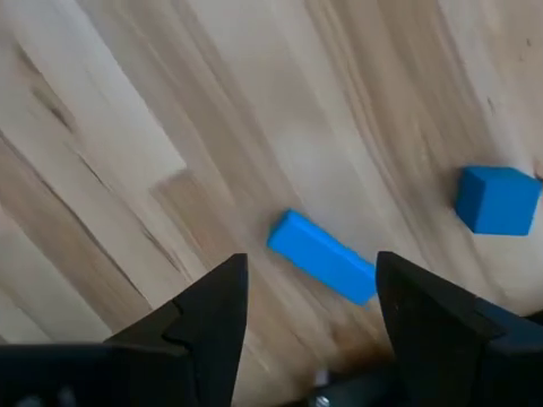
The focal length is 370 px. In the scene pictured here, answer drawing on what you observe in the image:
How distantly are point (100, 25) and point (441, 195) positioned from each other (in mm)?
218

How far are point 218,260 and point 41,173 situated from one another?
0.419 feet

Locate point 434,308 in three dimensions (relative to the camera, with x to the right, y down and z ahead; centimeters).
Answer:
(3.3, 2.1, 7.2)

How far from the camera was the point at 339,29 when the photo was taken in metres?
0.191

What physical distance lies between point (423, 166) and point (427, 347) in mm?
157

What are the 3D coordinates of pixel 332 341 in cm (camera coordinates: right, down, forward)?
(4.4, 10.1, 26.5)

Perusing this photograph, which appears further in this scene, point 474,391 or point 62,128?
point 62,128

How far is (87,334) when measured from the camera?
0.286 meters

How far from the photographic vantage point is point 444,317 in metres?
0.068

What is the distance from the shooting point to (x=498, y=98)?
194 millimetres

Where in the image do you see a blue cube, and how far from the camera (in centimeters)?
(497, 200), 18.6 centimeters

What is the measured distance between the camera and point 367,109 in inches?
8.04

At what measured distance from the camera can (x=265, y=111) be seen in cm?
21.1

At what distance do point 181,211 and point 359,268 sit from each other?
4.67 inches

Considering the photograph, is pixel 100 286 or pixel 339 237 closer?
pixel 339 237

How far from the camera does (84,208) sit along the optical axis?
0.246 meters

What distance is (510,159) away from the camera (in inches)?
8.08

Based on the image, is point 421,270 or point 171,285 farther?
point 171,285
